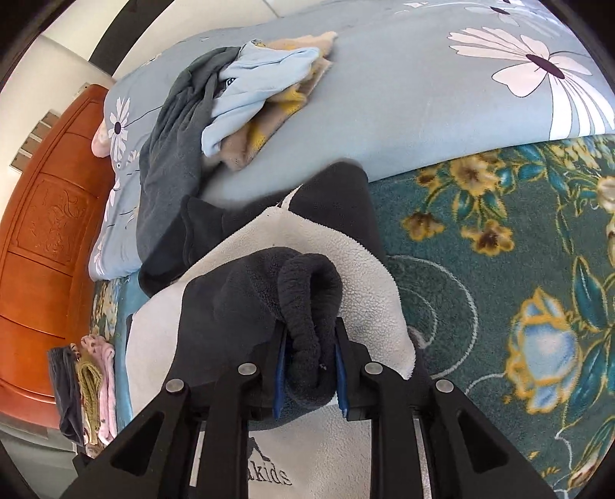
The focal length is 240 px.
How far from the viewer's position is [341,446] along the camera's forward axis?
0.132 m

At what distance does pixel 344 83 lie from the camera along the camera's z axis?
0.679 feet

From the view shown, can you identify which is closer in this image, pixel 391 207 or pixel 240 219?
pixel 391 207

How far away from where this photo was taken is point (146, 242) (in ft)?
0.894

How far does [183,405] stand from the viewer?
0.058 metres

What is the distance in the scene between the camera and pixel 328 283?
0.388 ft

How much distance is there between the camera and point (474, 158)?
152 mm

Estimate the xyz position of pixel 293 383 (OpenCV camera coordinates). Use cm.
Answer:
(-0.6, 5.1, 9.2)

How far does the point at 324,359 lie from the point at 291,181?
167 millimetres

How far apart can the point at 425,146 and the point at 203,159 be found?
23.0cm

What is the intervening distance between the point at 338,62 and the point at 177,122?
228 millimetres

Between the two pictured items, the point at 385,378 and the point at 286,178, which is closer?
the point at 385,378

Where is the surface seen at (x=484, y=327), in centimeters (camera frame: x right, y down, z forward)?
(11.9, 4.3, 12.2)

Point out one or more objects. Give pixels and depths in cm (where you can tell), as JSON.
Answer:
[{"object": "wooden headboard", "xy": [49, 230]}, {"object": "floral duvet", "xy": [442, 99], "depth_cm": 14.4}]

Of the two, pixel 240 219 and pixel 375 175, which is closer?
pixel 375 175

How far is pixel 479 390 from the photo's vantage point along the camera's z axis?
0.109 metres

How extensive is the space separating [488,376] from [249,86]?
0.347 m

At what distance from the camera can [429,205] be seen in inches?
6.57
